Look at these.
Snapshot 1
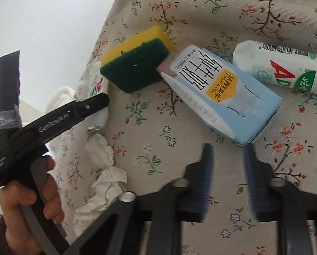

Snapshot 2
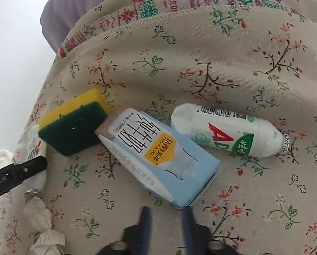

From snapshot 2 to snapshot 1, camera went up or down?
down

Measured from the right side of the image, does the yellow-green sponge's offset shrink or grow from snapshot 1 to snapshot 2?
grow

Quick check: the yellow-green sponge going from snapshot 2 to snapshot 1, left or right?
right

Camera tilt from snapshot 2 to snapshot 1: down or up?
down

